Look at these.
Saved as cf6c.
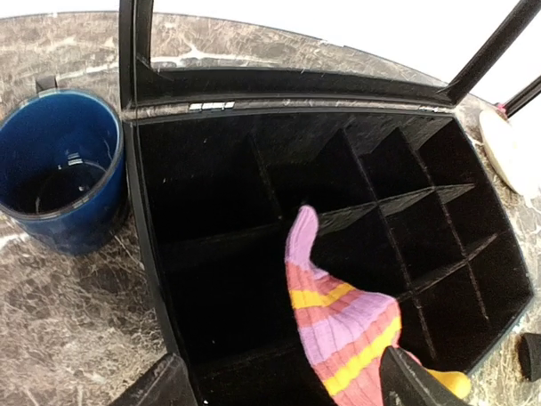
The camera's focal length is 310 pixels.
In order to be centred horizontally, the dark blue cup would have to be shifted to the right.
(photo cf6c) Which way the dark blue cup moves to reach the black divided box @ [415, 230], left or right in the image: right.
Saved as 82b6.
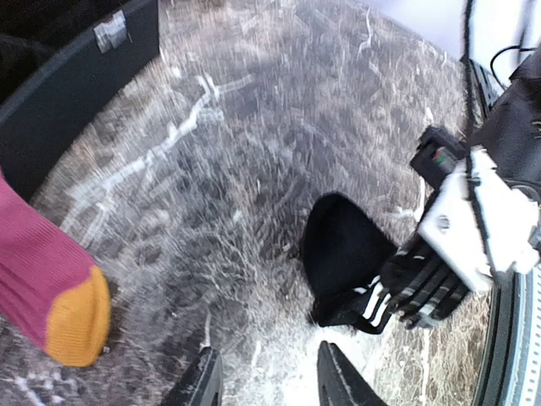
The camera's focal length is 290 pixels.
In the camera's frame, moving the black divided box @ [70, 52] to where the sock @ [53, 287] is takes 1 mm left, 152 mm down and 4 mm back.
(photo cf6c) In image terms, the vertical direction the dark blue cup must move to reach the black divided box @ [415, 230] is down.
